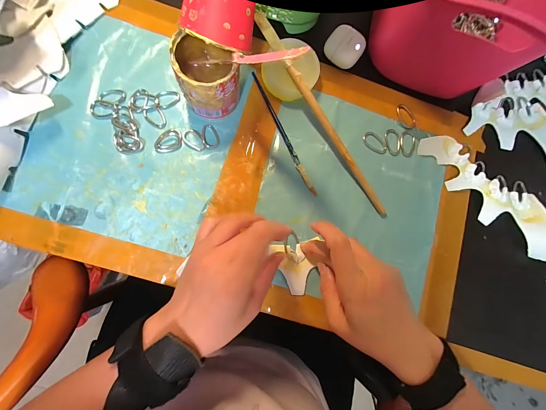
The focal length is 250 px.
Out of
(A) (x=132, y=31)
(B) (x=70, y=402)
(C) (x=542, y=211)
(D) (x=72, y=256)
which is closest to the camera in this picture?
(B) (x=70, y=402)

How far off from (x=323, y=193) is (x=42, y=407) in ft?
1.012

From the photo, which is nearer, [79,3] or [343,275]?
[343,275]

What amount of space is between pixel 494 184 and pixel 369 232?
189 millimetres

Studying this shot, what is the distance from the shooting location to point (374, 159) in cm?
32.2

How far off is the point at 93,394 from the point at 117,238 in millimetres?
136

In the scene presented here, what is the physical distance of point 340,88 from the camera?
32.5cm

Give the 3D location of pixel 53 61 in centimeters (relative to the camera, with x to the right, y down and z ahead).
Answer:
(-23.3, -15.2, 26.6)

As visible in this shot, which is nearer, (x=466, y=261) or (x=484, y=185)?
(x=484, y=185)

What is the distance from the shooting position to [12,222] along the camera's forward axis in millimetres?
258

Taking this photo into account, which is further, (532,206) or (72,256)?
(532,206)

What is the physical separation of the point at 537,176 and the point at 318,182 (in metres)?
0.320

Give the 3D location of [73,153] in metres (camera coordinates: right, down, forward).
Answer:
(-0.218, -0.056, 0.273)

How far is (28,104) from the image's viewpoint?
0.244 meters

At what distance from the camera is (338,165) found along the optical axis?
31.3cm

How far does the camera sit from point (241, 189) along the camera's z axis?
0.293m

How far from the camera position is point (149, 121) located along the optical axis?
0.288m

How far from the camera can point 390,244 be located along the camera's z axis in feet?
1.015

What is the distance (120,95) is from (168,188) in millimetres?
119

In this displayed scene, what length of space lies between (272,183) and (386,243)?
159 mm

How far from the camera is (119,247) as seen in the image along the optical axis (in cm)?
26.9

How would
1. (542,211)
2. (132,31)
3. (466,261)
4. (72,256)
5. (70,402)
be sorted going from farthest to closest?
(466,261) → (542,211) → (132,31) → (72,256) → (70,402)

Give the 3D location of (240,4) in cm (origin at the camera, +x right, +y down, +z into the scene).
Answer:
(-2.6, -16.2, 20.3)
